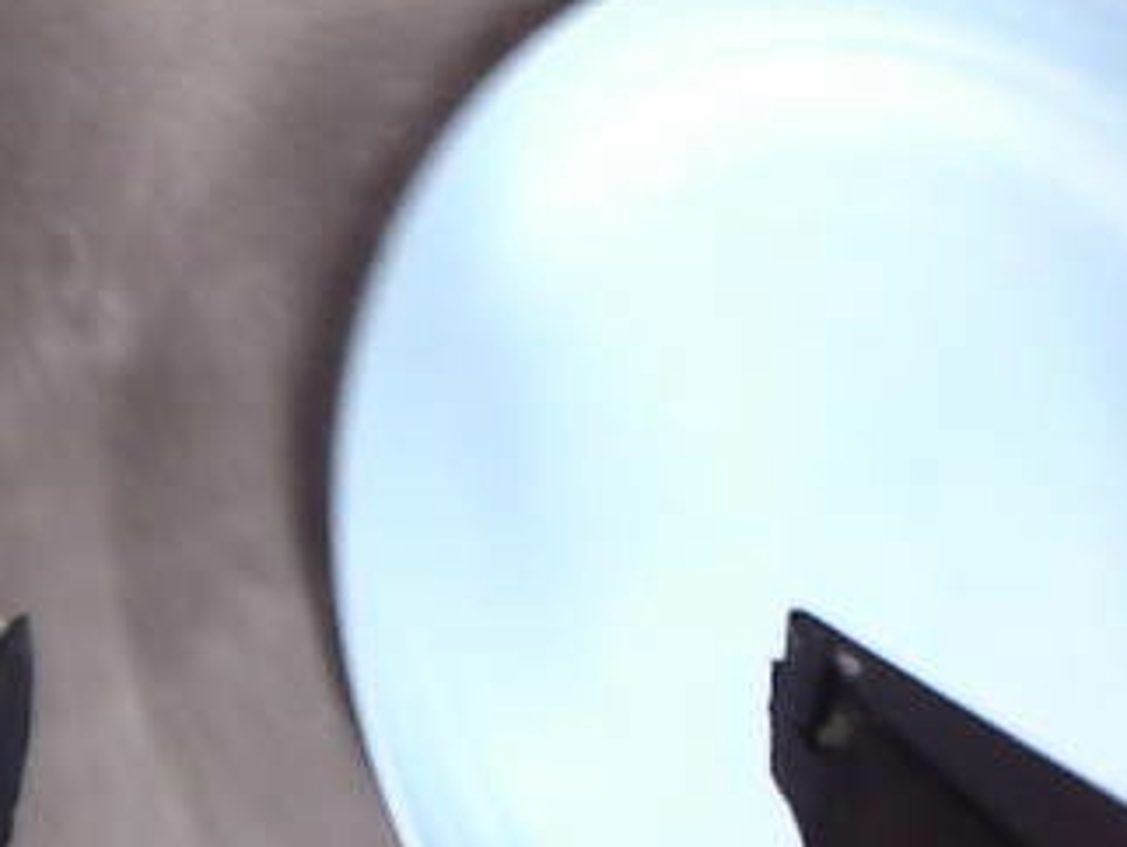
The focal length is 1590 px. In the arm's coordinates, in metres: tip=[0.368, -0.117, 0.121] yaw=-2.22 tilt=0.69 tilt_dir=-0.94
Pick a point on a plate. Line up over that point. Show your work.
Plate: pixel (880, 278)
Going straight down, the gripper lands at: (242, 743)
Error right in the picture ≈ 0.105 m
Error up in the picture ≈ 0.076 m
Picture right, in the arm's axes = (cos(yaw), sin(yaw)) = (cos(-2.22), sin(-2.22)) = (-0.605, -0.797)
Picture up, in the arm's axes = (-sin(yaw), cos(yaw)) = (0.797, -0.605)
Move = error right · picture right + error up · picture up = 0.105 · (-0.605, -0.797) + 0.076 · (0.797, -0.605) = (-0.003, -0.130) m
Target = tip + move = (0.368, -0.117) + (-0.003, -0.130) = (0.365, -0.247) m
Length of the move = √((-0.003)² + (-0.130)²) = 0.130 m
Lined up already (within 0.02 m)? 0.130 ≥ 0.02, so no
